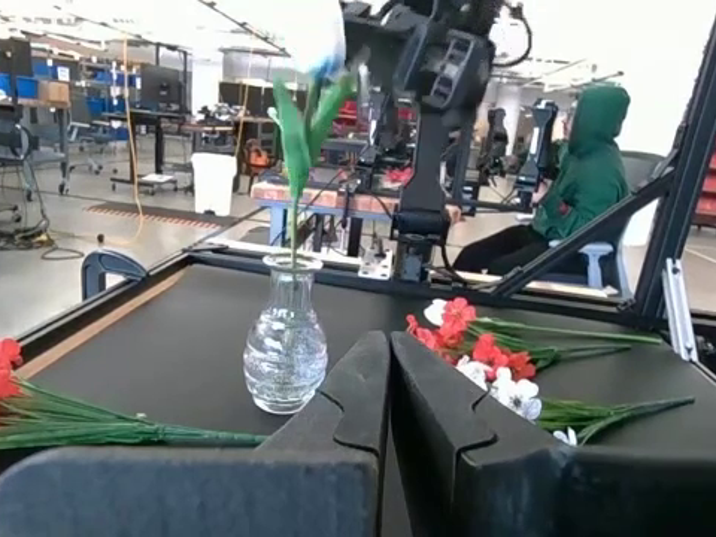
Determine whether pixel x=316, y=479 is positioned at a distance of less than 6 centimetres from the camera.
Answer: yes
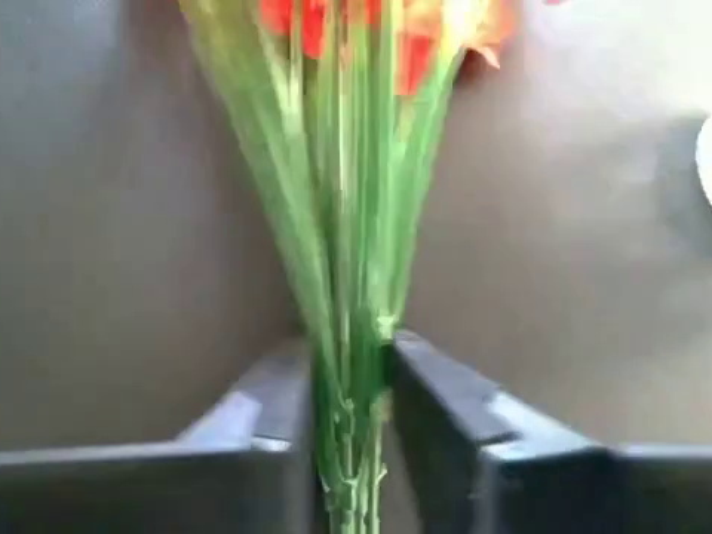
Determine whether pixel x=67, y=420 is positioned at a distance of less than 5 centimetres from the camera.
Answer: no
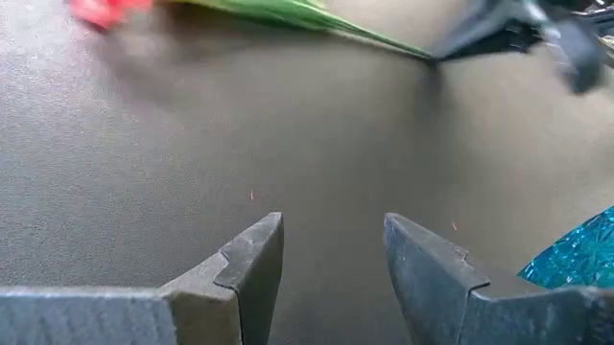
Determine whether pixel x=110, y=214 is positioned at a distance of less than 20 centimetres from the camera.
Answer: yes
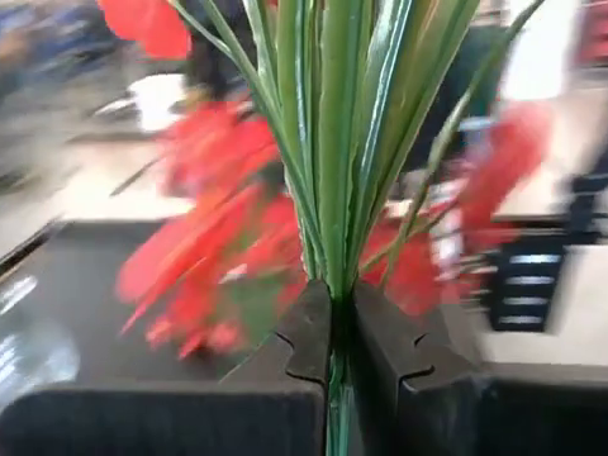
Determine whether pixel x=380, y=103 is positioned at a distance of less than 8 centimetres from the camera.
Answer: no
